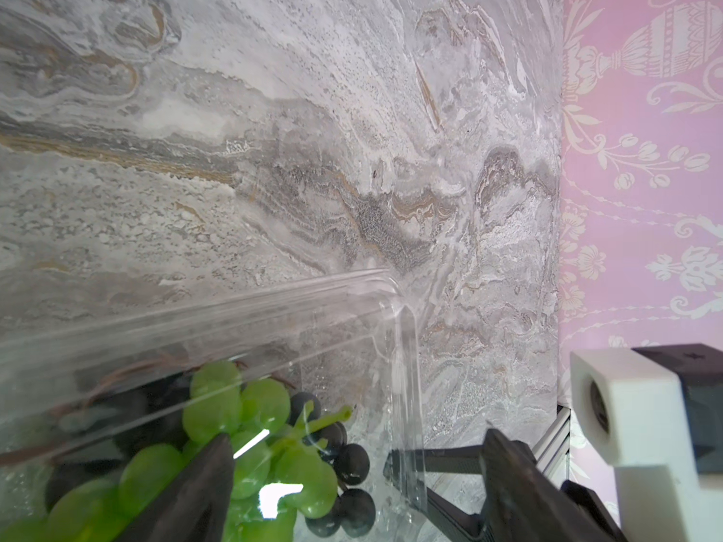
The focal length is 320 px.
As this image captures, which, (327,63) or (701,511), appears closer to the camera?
(701,511)

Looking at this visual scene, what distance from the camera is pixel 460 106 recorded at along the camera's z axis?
0.290 metres

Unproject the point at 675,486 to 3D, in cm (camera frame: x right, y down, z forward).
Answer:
(10.0, 6.4, 10.6)

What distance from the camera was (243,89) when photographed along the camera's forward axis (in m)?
0.159

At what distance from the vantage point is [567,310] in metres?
0.561

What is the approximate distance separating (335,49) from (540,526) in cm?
22.3

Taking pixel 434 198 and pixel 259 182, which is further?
pixel 434 198

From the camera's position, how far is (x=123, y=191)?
0.130 m

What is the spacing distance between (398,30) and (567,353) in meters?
0.560

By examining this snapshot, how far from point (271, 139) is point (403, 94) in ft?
0.387

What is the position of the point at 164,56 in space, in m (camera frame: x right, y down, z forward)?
(-0.084, -0.086, 0.136)

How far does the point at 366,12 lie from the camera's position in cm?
20.9

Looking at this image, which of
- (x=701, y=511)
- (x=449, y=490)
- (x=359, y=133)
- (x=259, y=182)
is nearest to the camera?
(x=701, y=511)

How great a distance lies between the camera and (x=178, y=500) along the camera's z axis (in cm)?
7.0

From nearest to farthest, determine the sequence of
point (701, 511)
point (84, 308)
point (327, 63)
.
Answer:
point (701, 511)
point (84, 308)
point (327, 63)

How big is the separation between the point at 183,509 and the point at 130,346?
0.089 meters

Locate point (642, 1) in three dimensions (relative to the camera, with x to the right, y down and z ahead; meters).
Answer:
(0.386, -0.346, 0.438)

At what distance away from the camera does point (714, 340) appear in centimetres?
43.9

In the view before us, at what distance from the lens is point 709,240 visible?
42.8 centimetres

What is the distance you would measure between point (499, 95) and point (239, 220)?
0.308 metres

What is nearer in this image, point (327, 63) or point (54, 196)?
point (54, 196)

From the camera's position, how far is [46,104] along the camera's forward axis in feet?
0.372

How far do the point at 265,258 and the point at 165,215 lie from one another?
51mm
